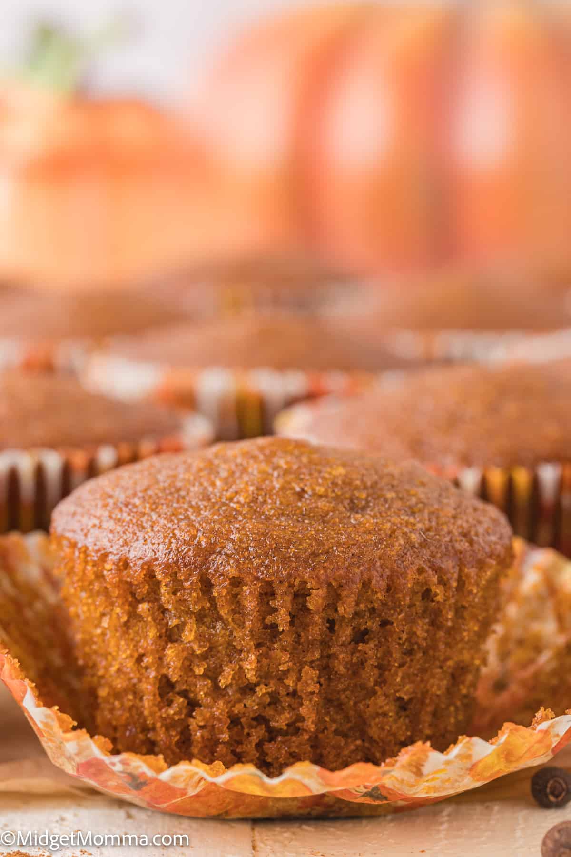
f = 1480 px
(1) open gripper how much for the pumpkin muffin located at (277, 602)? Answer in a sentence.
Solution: A gripper closing on the pumpkin muffin located at (277, 602) needs an opening of about 5.9 cm.
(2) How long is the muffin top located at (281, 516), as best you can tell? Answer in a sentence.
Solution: Measured along its longest side, the muffin top located at (281, 516) is about 6.3 cm.
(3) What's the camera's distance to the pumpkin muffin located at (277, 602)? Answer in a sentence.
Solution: The camera sees the pumpkin muffin located at (277, 602) at a depth of 19.8 cm.
